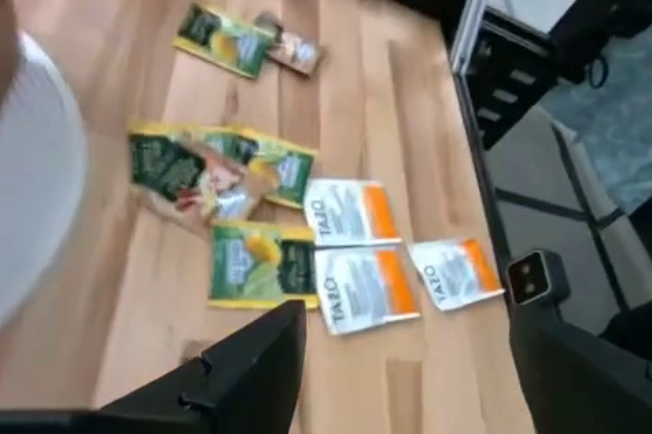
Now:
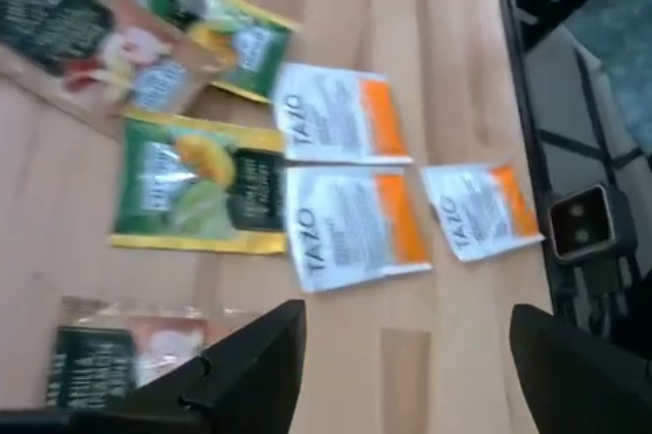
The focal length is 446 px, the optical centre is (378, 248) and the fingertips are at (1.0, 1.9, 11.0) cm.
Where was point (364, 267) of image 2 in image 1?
[370, 317]
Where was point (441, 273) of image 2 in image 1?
[427, 320]
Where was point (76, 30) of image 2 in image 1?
[183, 172]
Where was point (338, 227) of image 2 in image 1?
[352, 289]
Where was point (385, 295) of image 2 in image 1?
[387, 336]
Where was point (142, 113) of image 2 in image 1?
[223, 221]
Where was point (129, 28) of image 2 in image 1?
[213, 167]
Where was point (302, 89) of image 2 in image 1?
[323, 196]
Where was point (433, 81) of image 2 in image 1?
[414, 182]
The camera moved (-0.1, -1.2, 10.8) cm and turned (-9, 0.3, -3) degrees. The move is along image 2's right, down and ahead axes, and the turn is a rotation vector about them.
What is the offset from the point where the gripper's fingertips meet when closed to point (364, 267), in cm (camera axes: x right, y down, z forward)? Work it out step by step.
Same point in image 1: (370, 317)
Lens distortion: small
Corrected for the turn = (370, 317) rotated by (9, -0.3, 3) degrees = (366, 246)
Shift in y = 246 - 267 = -21 px
Pixels from centre = 246 - 248 = -2 px
Depth = (focal length · move down - pixels from centre · move ahead) / shift = (446 · (-1.2) - (-2) · 10.8) / (-21) = (-535.2 - (-21.6)) / (-21) = -513.6 / (-21) = 24.5 cm
Right of the camera = (x - centre x) · depth / focal length = (364 - 378) · 24.5 / 446 = -0.8 cm
Down from the camera = (y - centre y) · depth / focal length = (267 - 248) · 24.5 / 446 = 1.0 cm
From the fingertips = (right, down, depth) - fingertips = (-0.8, 1.0, 24.5) - (1.0, 1.9, 11.0) = (-1.8, -0.9, 13.5) cm
Between the fingers? no
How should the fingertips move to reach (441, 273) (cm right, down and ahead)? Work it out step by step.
Same point in image 1: (427, 320)
Lens distortion: small
Corrected for the turn = (427, 320) rotated by (9, -0.3, 3) degrees = (422, 252)
Shift in y = 252 - 273 = -21 px
Pixels from centre = 252 - 248 = 4 px
Depth = (focal length · move down - pixels from centre · move ahead) / shift = (446 · (-1.2) - 4 · 10.8) / (-21) = (-535.2 - 43.2) / (-21) = -578.4 / (-21) = 27.5 cm
Right of the camera = (x - centre x) · depth / focal length = (441 - 378) · 27.5 / 446 = 3.9 cm
Down from the camera = (y - centre y) · depth / focal length = (273 - 248) · 27.5 / 446 = 1.5 cm
From the fingertips = (right, down, depth) - fingertips = (3.9, 1.5, 27.5) - (1.0, 1.9, 11.0) = (2.9, -0.4, 16.5) cm
Between the fingers? no
